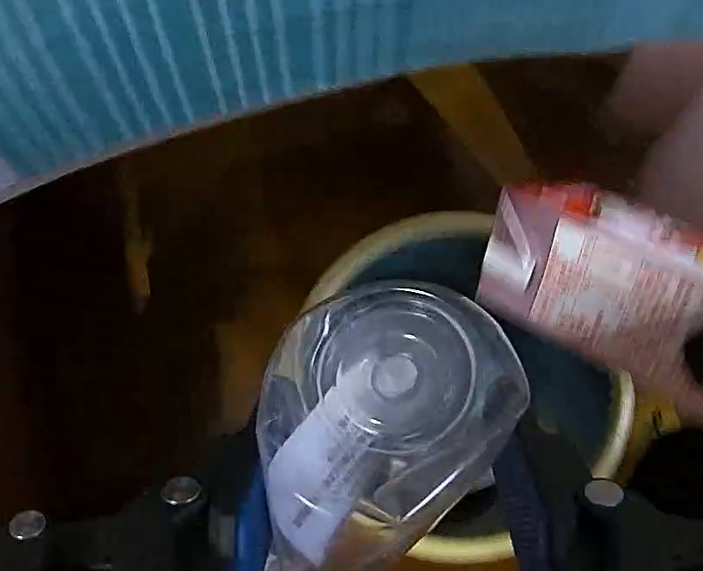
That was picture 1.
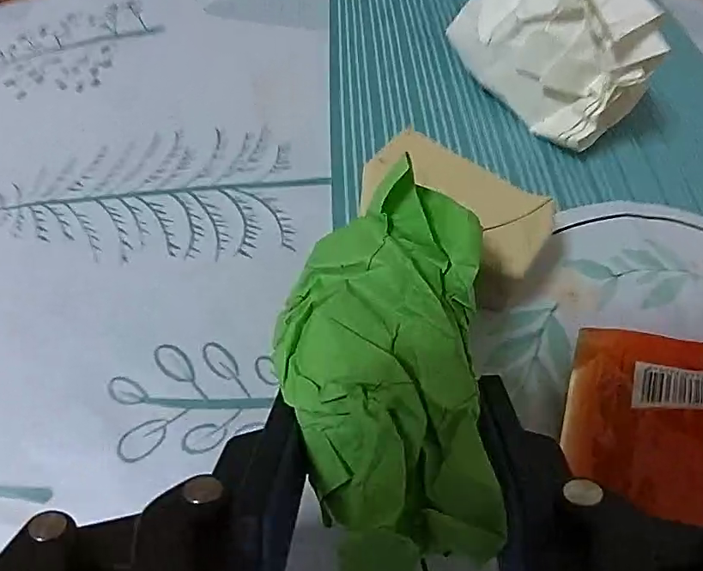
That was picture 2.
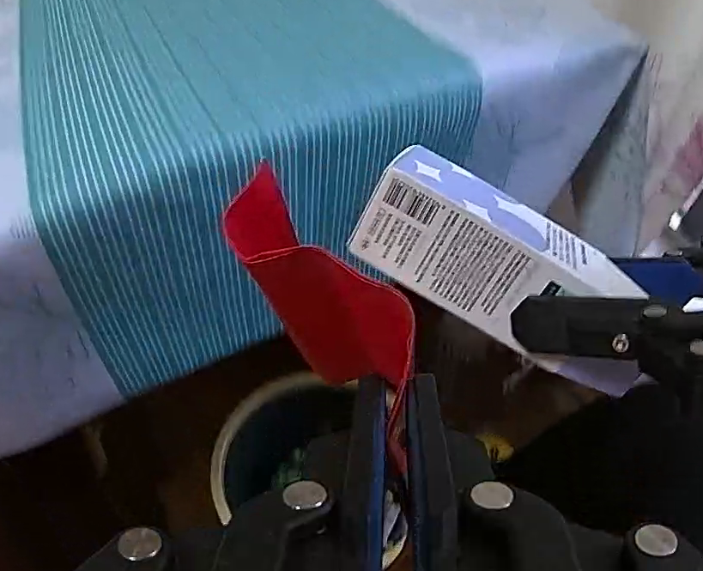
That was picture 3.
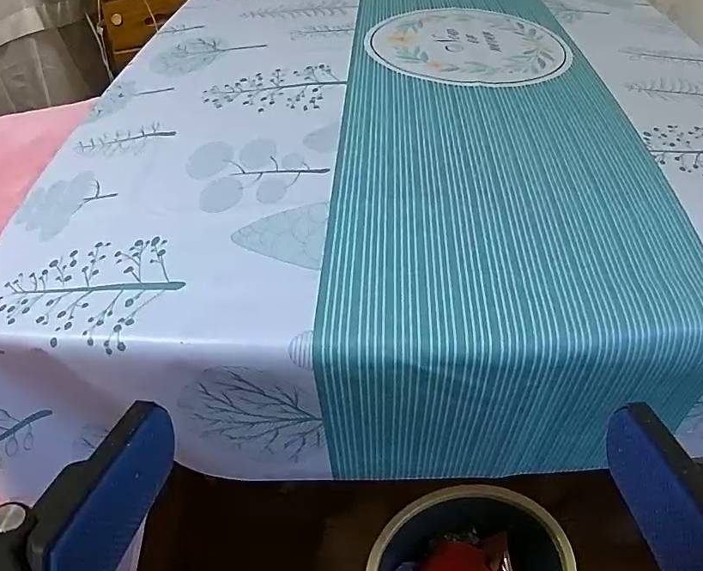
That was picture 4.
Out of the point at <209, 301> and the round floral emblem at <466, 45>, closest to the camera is the point at <209, 301>.
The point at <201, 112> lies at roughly 402mm from the camera.
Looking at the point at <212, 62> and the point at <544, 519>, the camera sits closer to the point at <212, 62>.
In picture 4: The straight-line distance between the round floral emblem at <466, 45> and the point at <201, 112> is 259mm.
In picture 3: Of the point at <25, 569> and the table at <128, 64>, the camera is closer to the table at <128, 64>.
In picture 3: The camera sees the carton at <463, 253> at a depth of 165mm.
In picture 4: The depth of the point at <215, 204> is 320mm.
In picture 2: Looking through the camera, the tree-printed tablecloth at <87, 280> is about 161mm away.
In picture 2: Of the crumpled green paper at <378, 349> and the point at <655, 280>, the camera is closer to the crumpled green paper at <378, 349>.
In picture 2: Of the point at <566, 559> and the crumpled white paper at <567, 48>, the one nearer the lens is the point at <566, 559>.
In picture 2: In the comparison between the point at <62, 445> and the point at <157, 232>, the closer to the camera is the point at <62, 445>.
